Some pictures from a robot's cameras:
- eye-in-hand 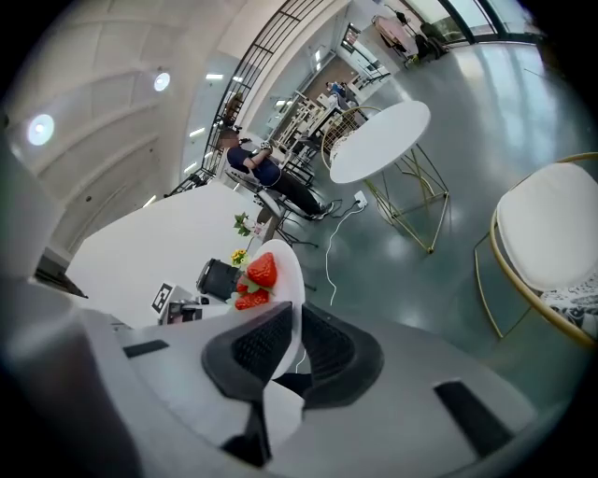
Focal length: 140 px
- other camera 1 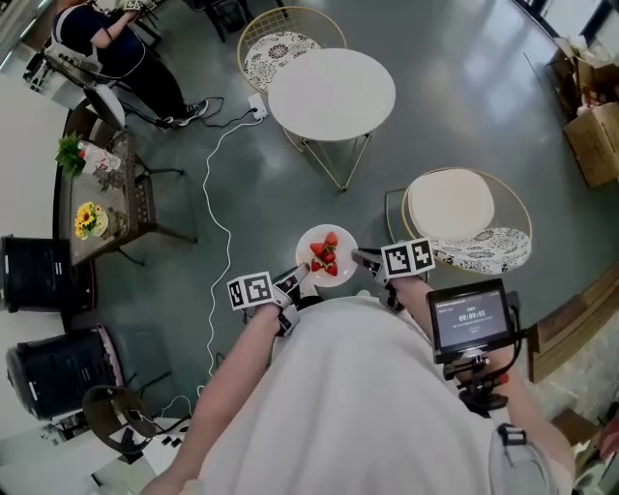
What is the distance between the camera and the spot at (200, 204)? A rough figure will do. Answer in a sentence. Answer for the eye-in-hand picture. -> That's 9 feet.
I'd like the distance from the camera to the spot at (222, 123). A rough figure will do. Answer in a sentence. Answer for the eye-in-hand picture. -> Its depth is about 13 feet.
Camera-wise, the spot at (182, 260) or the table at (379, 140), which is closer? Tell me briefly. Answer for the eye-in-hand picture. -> The table at (379, 140), I think.
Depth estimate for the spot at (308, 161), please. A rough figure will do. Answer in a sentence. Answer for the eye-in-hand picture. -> It's about 13 feet away.
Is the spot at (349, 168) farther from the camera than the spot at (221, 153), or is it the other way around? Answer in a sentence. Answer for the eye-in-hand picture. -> The spot at (221, 153) is more distant.
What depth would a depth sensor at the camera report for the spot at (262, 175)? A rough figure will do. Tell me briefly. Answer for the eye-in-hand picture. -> Depth: 5 feet.
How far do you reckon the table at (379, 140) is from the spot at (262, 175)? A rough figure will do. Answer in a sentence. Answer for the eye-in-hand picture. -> I get 4 feet.
